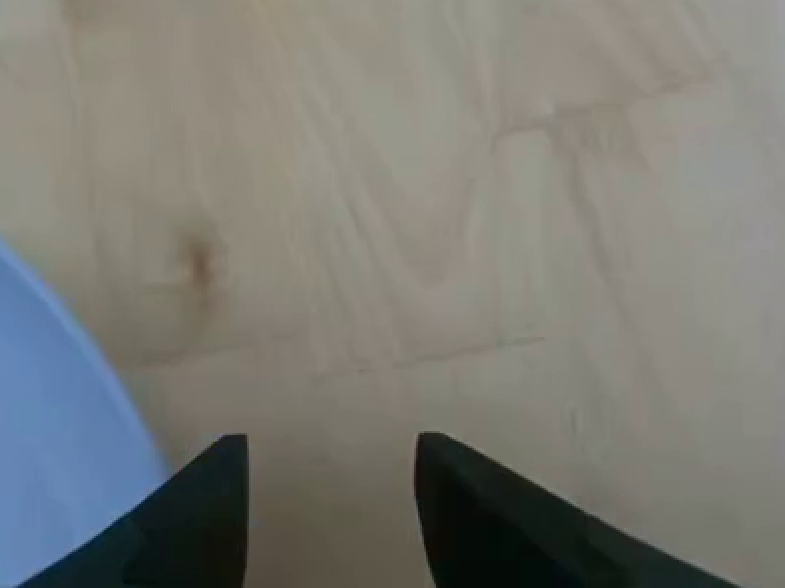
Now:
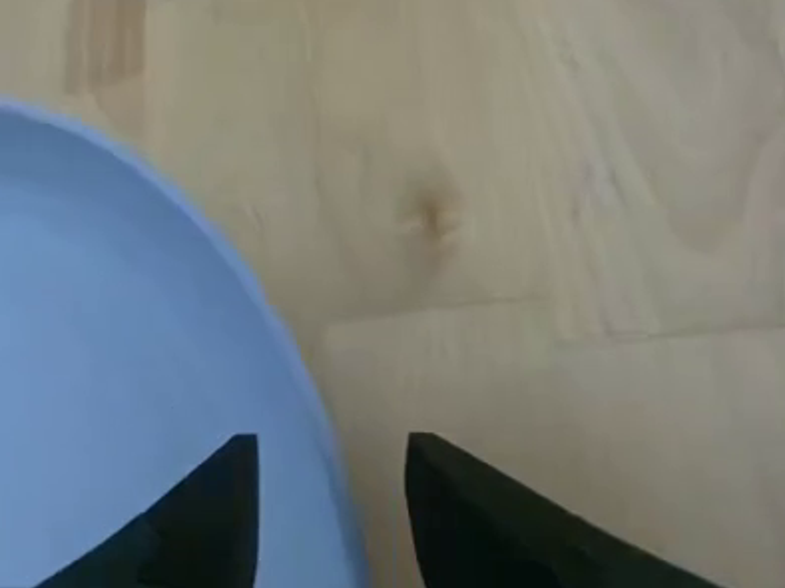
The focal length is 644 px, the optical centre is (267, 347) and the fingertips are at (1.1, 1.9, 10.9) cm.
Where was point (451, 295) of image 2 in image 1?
[222, 337]
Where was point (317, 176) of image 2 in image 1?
[95, 230]
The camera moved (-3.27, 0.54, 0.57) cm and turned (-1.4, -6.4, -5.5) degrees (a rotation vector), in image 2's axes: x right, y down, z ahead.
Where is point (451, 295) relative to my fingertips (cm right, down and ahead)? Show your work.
Match in image 1: (222, 337)
Lens distortion: small
Without the rotation = (222, 337) rotated by (1.4, 6.4, 5.5) degrees = (296, 320)
Parallax in x = 296 − 451 = -155 px
Pixels from centre = 296 − 267 = 29 px
Depth = (focal length × move right − pixels from centre × move ahead) / parallax = (644 × (-3.27) − 29 × 0.57) / (-155) = (-2105.88 − 16.53) / (-155) = -2122.41 / (-155) = 13.7 cm
Right of the camera = (x − centre x) × depth / focal length = (451 − 267) × 13.7 / 644 = 3.9 cm
Down from the camera = (y − centre y) × depth / focal length = (295 − 347) × 13.7 / 644 = -1.1 cm
Offset = (right, down, depth) − fingertips = (3.9, -1.1, 13.7) − (1.1, 1.9, 10.9) = (2.8, -3.0, 2.8) cm
Between the fingers? no
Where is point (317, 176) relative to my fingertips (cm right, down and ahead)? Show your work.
Match in image 1: (95, 230)
Lens distortion: small
Without the rotation = (95, 230) rotated by (1.4, 6.4, 5.5) degrees = (182, 204)
Parallax in x = 182 − 317 = -135 px
Pixels from centre = 182 − 267 = -85 px
Depth = (focal length × move right − pixels from centre × move ahead) / parallax = (644 × (-3.27) − (-85) × 0.57) / (-135) = (-2105.88 − (-48.45)) / (-135) = -2057.43 / (-135) = 15.2 cm
Right of the camera = (x − centre x) × depth / focal length = (317 − 267) × 15.2 / 644 = 1.2 cm
Down from the camera = (y − centre y) × depth / focal length = (176 − 347) × 15.2 / 644 = -4.0 cm
Offset = (right, down, depth) − fingertips = (1.2, -4.0, 15.2) − (1.1, 1.9, 10.9) = (0.1, -5.9, 4.3) cm
Between the fingers? no
